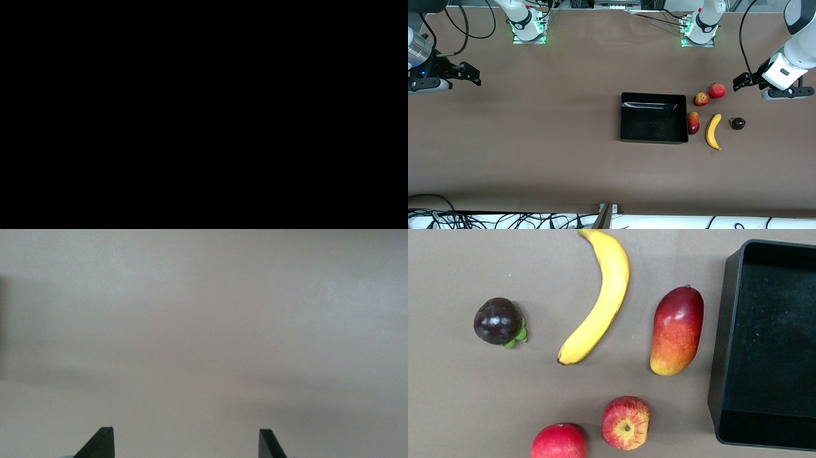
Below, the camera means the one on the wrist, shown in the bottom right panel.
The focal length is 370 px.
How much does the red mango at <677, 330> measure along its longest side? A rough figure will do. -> Looks like 11 centimeters.
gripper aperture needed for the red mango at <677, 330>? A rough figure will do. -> Approximately 6 centimeters.
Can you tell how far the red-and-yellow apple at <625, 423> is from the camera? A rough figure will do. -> Roughly 48 centimeters from the viewpoint.
